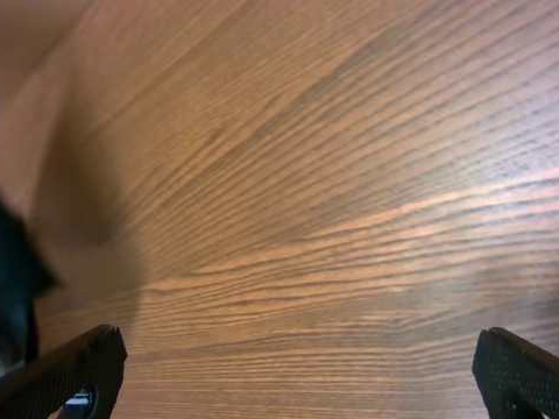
1. What's the z-distance of the surface at (x=214, y=33) from the camera? (Unit: cm)
36.2
2. Of the surface at (x=347, y=44) and the surface at (x=538, y=104), which lies nearer to the camera?
surface at (x=538, y=104)
3. camera to the surface at (x=531, y=286) distance pls
(Unit: cm)
20.6
4. What's the distance to the surface at (x=461, y=204) from the camera position? (Unit: cm)
22.9
5. What's the depth of the surface at (x=97, y=35) in this frame? (Unit: cm)
49.1
6. depth from camera for the surface at (x=108, y=68)
(Unit: cm)
47.6
7. How far would I have to move to get from the surface at (x=108, y=68) to the surface at (x=461, y=204) in a straight line? (Unit: cm)
44.2
